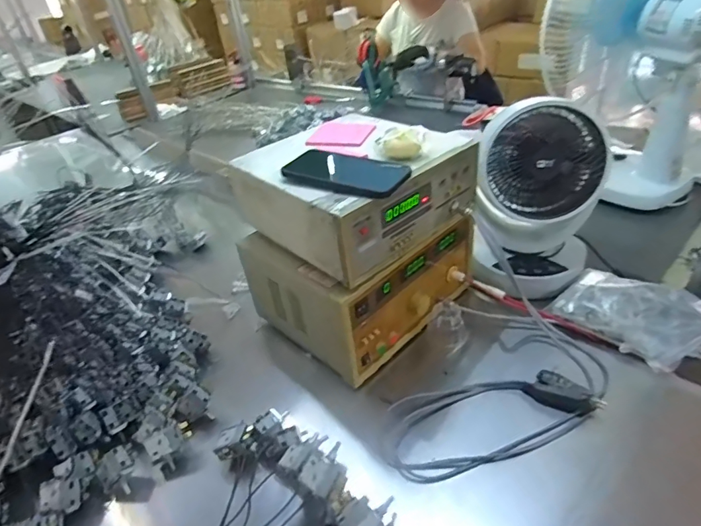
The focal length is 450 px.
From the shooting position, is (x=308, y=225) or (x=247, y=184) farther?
(x=247, y=184)

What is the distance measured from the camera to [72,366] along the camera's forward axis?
27.08 inches

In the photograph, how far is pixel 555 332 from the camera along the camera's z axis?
2.314 feet

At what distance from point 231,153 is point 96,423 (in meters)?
1.078

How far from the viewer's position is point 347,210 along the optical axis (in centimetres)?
51.6

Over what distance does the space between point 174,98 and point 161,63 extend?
608 mm

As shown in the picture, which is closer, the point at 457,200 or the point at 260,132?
the point at 457,200

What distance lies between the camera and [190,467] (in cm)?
60.9

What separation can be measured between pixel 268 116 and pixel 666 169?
3.978ft

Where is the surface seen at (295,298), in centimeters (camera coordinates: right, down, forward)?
(-8.2, 5.3, 66.2)

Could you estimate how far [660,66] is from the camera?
0.871 metres

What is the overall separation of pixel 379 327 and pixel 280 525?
29.5 centimetres

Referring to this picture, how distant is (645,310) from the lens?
2.327 feet

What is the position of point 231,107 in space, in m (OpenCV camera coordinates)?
(-0.517, -0.672, 1.918)

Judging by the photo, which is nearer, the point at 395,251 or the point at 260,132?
the point at 395,251

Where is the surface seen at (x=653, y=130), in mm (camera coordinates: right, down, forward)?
(614, -268, 916)

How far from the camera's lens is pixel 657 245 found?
1005 millimetres

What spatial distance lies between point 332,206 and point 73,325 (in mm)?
554

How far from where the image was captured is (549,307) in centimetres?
73.5

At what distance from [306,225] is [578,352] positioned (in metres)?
0.458

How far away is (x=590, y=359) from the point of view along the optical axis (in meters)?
0.678

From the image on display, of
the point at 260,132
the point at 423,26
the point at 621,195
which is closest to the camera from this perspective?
the point at 621,195

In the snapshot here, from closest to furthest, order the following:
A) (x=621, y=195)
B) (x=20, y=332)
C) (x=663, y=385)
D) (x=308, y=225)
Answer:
1. (x=308, y=225)
2. (x=663, y=385)
3. (x=20, y=332)
4. (x=621, y=195)
